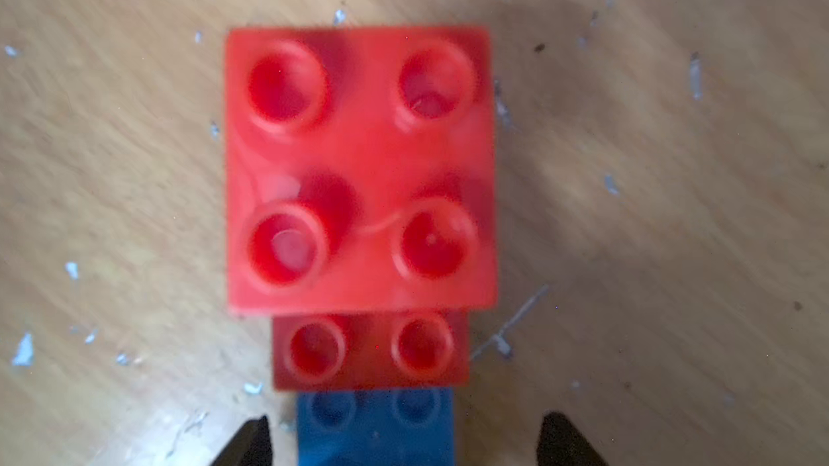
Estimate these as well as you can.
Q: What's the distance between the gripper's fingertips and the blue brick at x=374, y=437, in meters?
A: 0.016 m
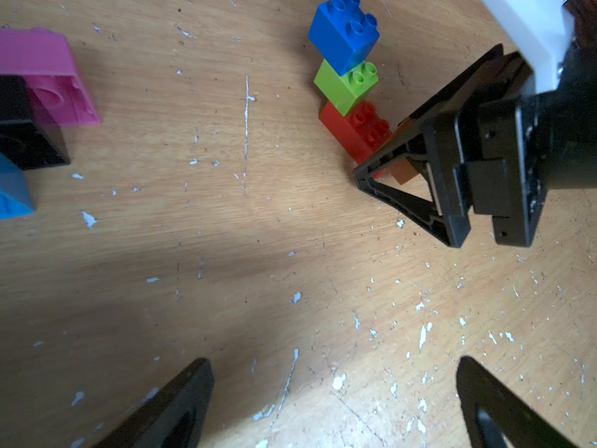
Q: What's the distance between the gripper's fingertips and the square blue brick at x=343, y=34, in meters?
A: 0.163 m
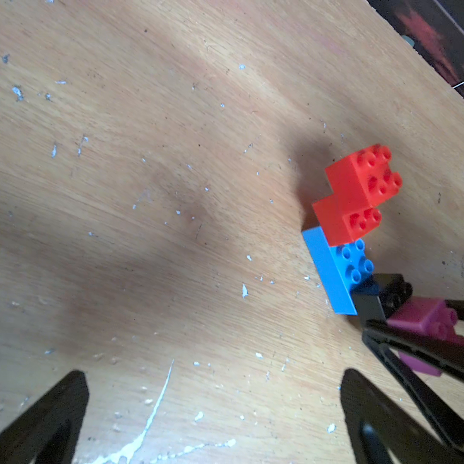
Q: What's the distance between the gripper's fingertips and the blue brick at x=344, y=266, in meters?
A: 0.135 m
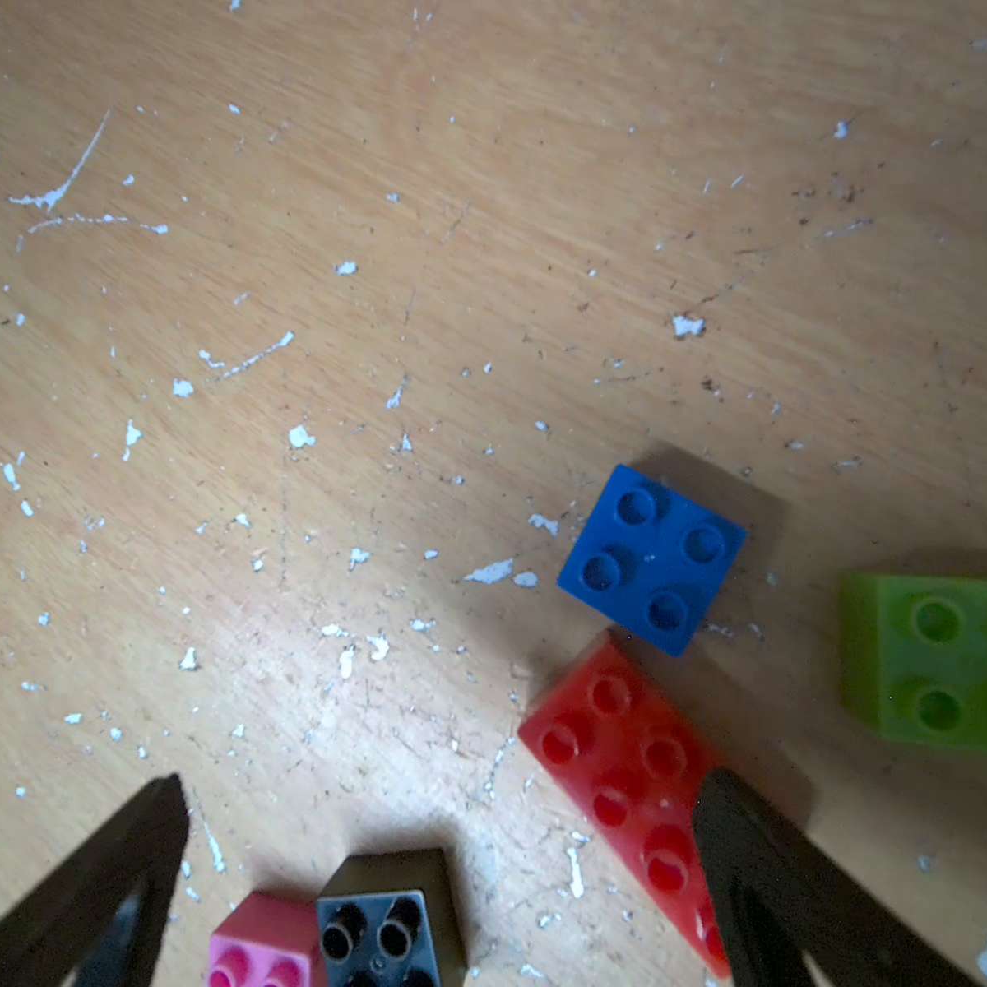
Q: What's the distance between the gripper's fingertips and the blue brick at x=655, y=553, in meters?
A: 0.072 m
